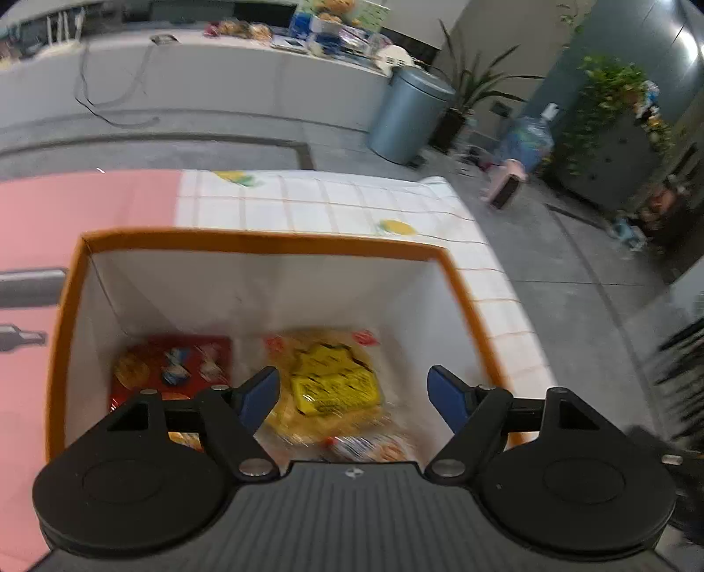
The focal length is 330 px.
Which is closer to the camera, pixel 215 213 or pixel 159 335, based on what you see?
pixel 159 335

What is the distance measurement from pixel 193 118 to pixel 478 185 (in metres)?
1.328

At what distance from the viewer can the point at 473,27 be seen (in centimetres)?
115.4

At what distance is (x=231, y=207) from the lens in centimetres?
30.6

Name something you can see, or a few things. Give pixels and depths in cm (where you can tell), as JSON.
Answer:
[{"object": "yellow waffle packet", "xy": [334, 387]}, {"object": "orange-rimmed white cardboard box", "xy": [263, 243], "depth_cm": 16.2}]

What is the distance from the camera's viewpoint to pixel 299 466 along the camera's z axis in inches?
2.37

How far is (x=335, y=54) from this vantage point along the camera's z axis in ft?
3.510

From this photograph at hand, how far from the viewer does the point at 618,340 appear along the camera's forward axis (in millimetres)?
1276

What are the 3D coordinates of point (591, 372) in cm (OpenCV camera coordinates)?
(93.8, 30.4, 103.9)

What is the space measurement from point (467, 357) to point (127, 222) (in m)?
0.306

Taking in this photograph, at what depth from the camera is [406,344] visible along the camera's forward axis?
239 mm

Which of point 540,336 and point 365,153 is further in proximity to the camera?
point 365,153

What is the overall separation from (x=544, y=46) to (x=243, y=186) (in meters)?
1.966

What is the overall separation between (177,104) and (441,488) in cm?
141.1

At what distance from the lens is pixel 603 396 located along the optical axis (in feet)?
3.258

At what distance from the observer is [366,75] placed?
43.94 inches

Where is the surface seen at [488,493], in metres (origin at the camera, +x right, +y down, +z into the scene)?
(0.025, 0.038, 0.051)

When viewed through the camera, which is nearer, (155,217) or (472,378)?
(472,378)
